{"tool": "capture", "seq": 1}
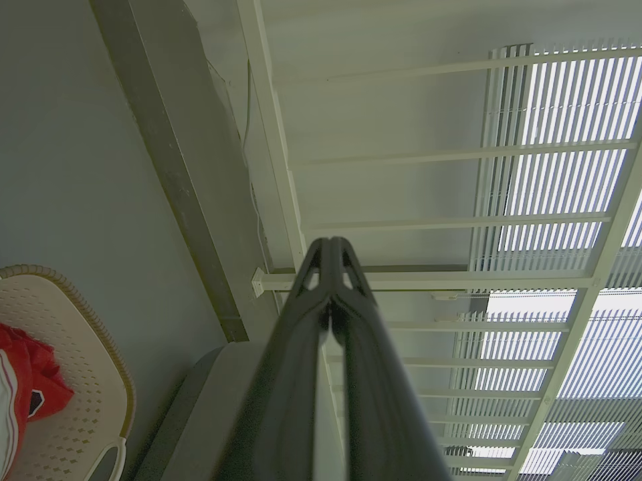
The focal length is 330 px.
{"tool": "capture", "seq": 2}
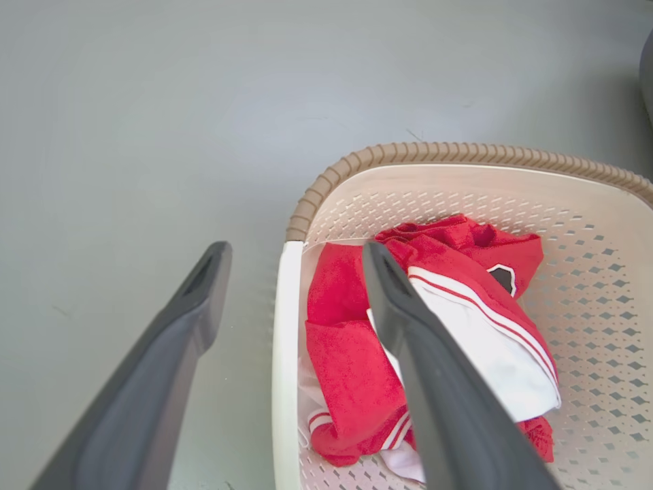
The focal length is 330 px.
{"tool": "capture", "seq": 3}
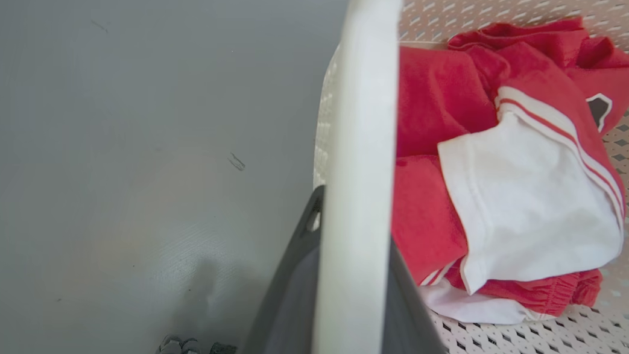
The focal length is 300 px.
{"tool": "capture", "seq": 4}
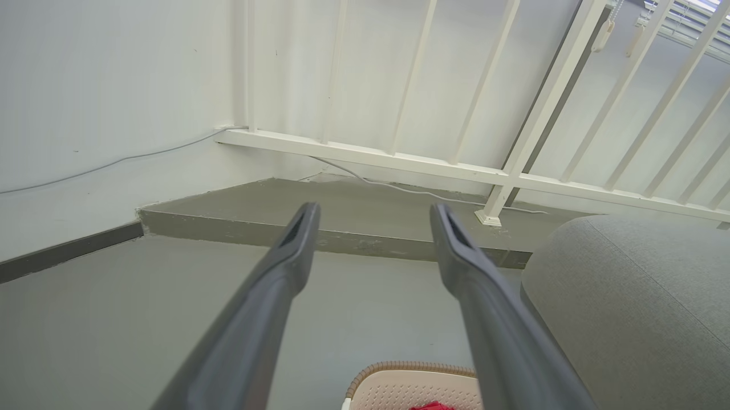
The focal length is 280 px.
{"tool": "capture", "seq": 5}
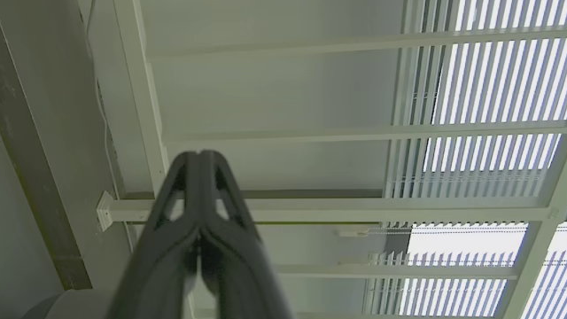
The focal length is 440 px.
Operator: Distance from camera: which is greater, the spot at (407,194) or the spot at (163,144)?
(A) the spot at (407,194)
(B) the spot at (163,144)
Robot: (A) the spot at (407,194)
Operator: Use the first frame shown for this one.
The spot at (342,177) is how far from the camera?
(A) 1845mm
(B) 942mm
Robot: (B) 942mm
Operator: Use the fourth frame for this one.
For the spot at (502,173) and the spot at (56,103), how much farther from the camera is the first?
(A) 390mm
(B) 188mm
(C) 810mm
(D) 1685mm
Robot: (A) 390mm
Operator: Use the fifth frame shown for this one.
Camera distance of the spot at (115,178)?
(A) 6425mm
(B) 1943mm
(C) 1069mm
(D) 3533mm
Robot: (C) 1069mm
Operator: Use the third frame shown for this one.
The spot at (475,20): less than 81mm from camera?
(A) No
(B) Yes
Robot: (A) No
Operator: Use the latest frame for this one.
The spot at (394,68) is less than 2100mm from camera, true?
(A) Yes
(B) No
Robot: (A) Yes
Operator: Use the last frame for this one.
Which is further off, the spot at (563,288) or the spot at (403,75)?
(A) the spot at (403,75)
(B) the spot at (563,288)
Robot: (B) the spot at (563,288)
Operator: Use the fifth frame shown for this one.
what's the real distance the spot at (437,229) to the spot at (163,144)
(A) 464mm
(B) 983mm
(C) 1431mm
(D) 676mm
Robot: (D) 676mm
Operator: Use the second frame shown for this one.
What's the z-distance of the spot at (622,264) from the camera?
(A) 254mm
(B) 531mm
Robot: (A) 254mm
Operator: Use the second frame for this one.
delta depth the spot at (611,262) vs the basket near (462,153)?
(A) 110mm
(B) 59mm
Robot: (B) 59mm
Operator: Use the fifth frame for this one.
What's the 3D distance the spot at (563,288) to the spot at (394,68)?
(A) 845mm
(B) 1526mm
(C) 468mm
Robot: (A) 845mm
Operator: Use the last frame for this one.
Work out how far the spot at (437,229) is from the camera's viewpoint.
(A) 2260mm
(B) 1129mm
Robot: (B) 1129mm
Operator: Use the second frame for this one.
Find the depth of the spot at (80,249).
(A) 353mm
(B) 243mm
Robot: (B) 243mm
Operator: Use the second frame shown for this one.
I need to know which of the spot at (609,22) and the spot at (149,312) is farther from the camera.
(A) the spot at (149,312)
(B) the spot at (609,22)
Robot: (B) the spot at (609,22)
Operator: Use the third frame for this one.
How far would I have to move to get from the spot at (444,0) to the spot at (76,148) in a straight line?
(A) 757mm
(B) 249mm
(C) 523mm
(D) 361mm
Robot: (D) 361mm
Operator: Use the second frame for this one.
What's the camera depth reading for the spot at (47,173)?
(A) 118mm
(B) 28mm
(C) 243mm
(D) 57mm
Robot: (C) 243mm
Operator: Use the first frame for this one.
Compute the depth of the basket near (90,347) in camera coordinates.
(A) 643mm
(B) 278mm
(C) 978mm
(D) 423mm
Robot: (D) 423mm
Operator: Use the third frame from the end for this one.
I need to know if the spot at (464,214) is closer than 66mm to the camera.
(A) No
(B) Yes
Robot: (A) No
